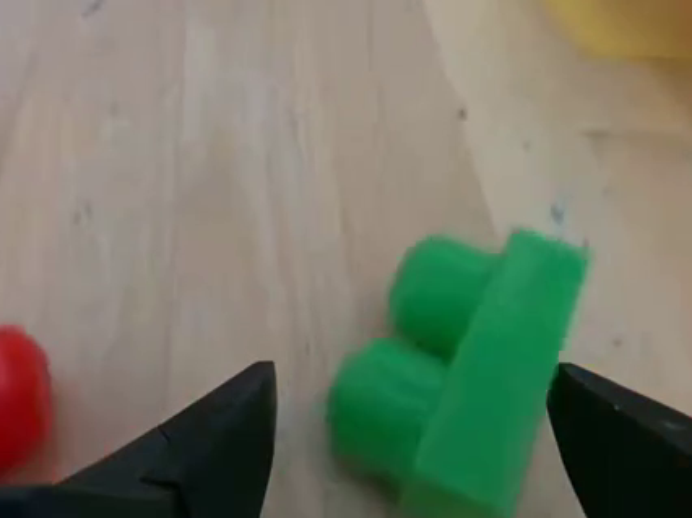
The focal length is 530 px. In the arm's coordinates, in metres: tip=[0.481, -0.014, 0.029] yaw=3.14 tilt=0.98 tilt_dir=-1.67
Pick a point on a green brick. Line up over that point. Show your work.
Green brick: at (454, 382)
Spot straight below the gripper: (418, 385)
Error right in the image: about 0.004 m
Error up in the image: about -0.004 m
Image right, in the arm's axes = (cos(yaw), sin(yaw)) = (cos(3.14), sin(3.14)) = (-1.000, 0.002)
Image up, in the arm's axes = (-sin(yaw), cos(yaw)) = (-0.002, -1.000)
Move = error right * image right + error up * image up = 0.004 * (-1.000, 0.002) + (-0.004) * (-0.002, -1.000) = (-0.004, 0.004) m
Target = tip + move = (0.481, -0.014) + (-0.004, 0.004) = (0.477, -0.010) m
Distance to move = sqrt((-0.004)^2 + 0.004^2) = 0.006 m
Lined up to begin with (within 0.02 m)? 0.006 < 0.02, so yes
